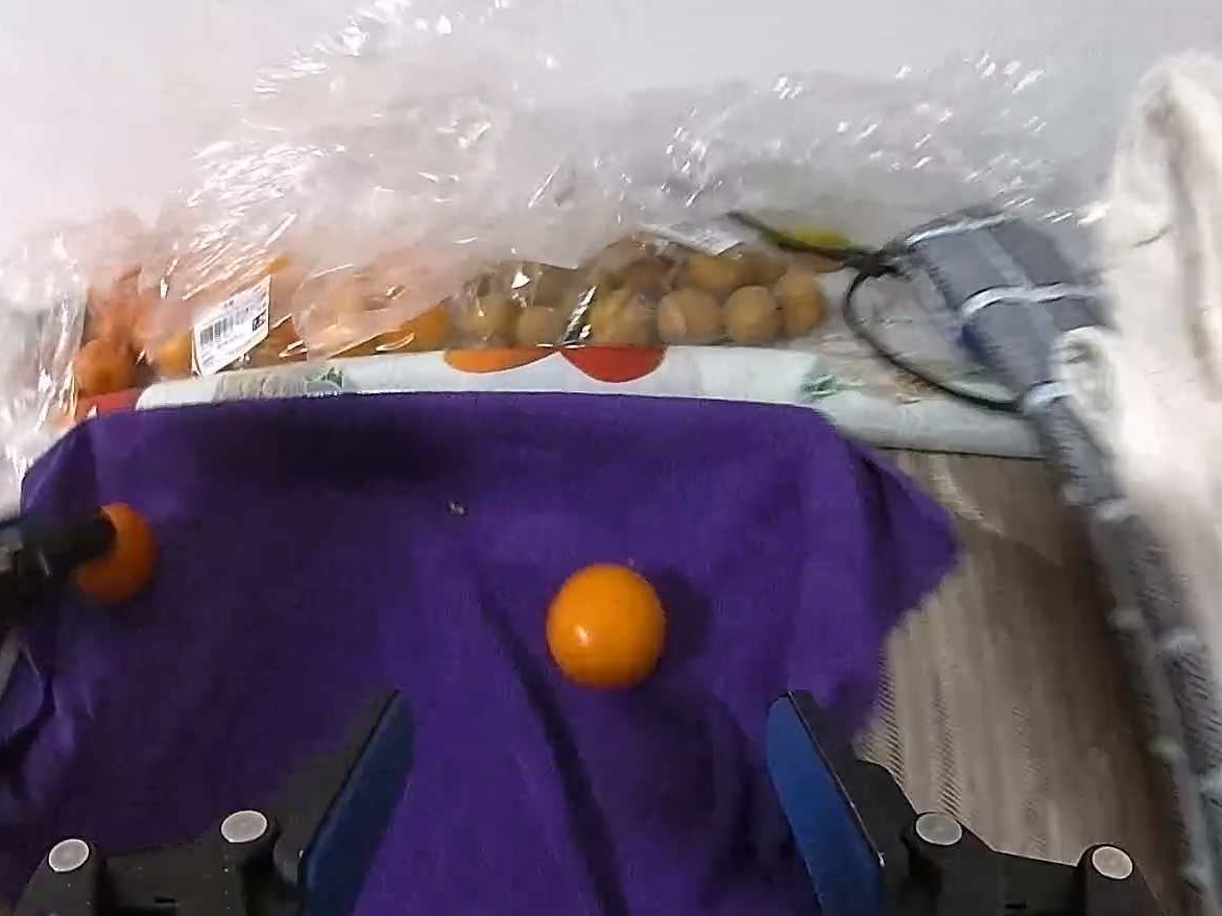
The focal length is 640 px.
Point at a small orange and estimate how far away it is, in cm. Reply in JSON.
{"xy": [604, 626], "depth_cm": 16.0}
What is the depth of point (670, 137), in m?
0.191
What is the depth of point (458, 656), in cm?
18.6
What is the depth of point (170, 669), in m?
0.193
